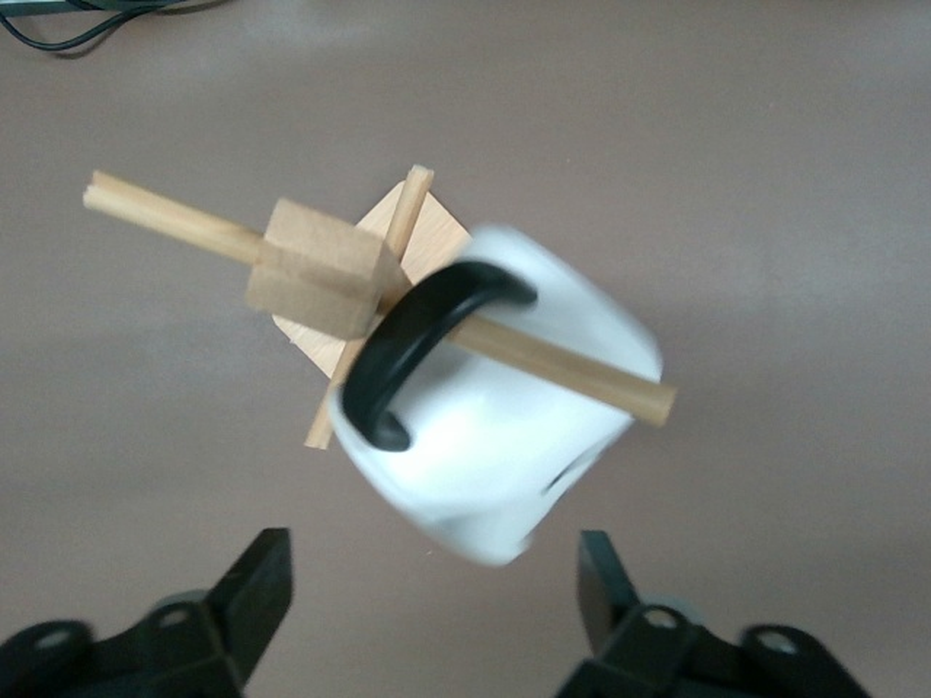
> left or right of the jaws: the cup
right
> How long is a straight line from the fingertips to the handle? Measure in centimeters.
7 cm
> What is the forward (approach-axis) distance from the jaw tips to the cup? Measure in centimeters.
1 cm
